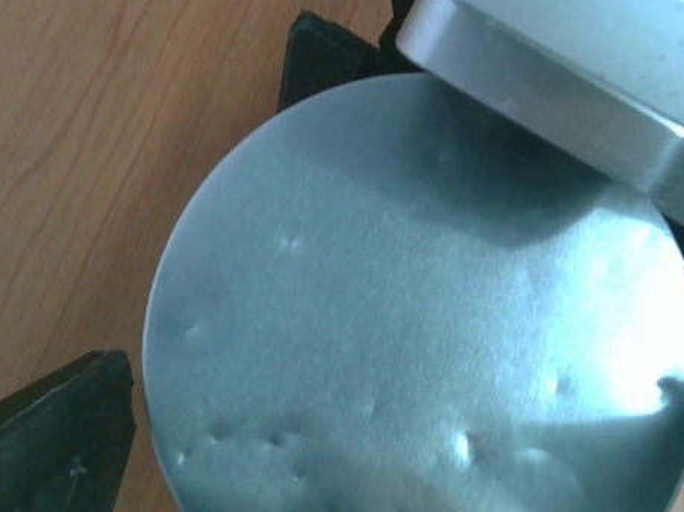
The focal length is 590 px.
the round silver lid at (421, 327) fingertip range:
1.8 centimeters.
